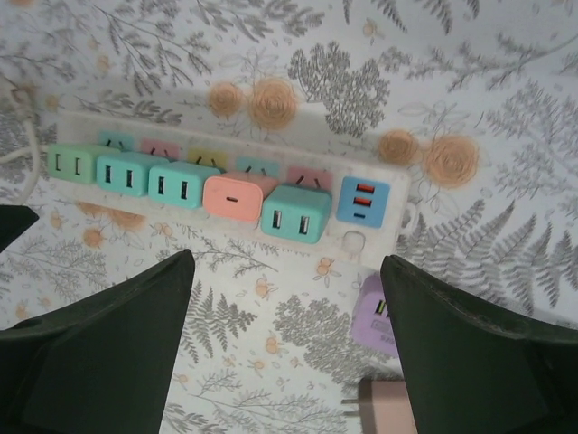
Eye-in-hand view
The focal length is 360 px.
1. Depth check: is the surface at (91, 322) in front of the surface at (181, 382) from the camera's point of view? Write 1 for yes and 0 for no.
1
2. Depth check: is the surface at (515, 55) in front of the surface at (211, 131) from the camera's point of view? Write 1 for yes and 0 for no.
1
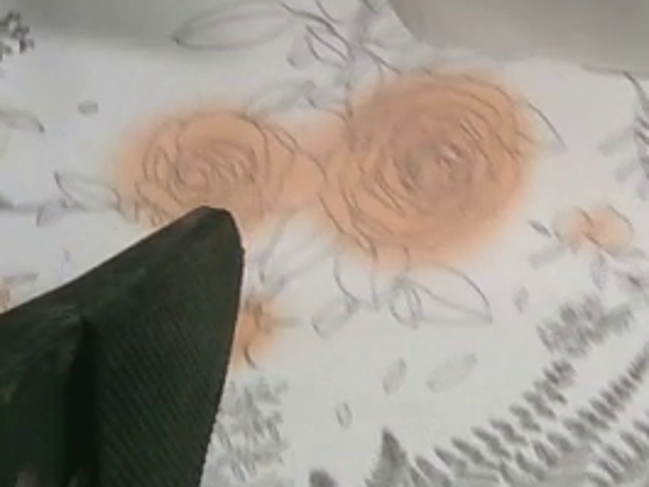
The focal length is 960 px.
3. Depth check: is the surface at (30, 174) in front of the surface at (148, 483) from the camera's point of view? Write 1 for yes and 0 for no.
0
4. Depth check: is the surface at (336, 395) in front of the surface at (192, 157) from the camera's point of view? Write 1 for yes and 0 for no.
0
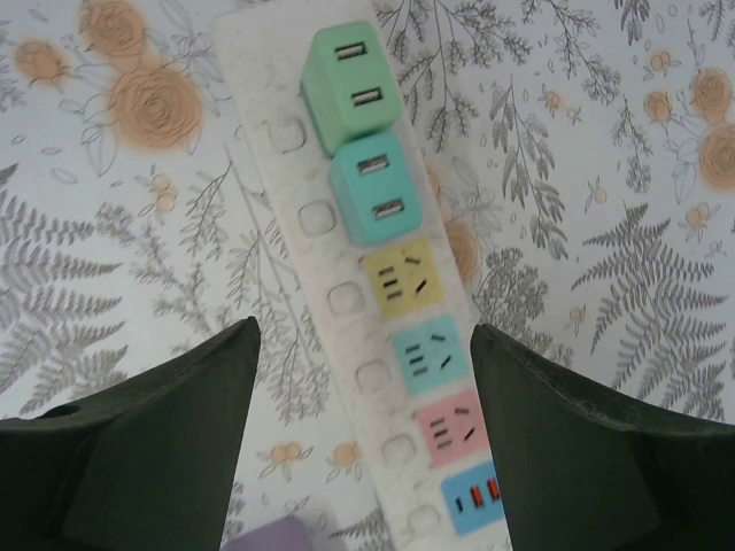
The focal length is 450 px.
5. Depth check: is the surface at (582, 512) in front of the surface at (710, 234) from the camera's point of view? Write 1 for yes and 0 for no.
1
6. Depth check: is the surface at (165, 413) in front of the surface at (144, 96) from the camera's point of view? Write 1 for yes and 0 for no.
1
